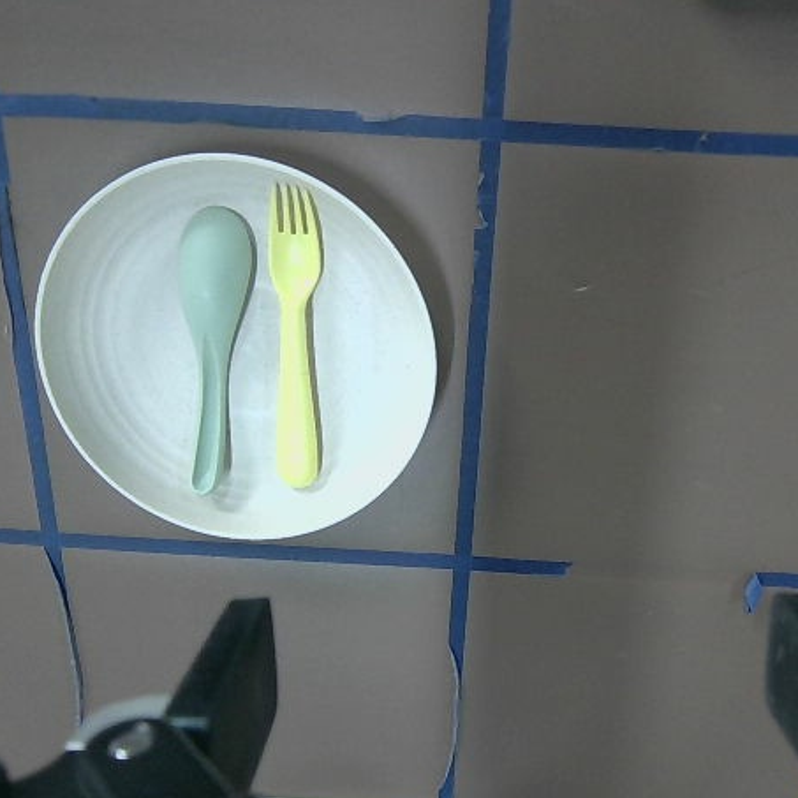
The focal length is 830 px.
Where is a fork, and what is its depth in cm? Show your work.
Position in the image: (295, 228)
Edge pixels: (295, 187), (295, 487)
Size in pixels = 487 - 187 = 300 px
Actual size ≈ 15.6 cm
Distance = focal length × actual size / size in pixels = 830 × 15.6 / 300 = 43.2 cm
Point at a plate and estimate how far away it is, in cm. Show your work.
Position in the image: (118, 369)
Edge pixels: (50, 254), (420, 439)
Size in pixels = √((420 - 50)² + (439 - 254)²) = 414 px
Actual size ≈ 19.7 cm
Distance = focal length × actual size / size in pixels = 830 × 19.7 / 414 = 39.5 cm
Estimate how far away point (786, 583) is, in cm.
47.6
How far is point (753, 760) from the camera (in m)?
0.52
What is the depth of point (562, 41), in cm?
37.4
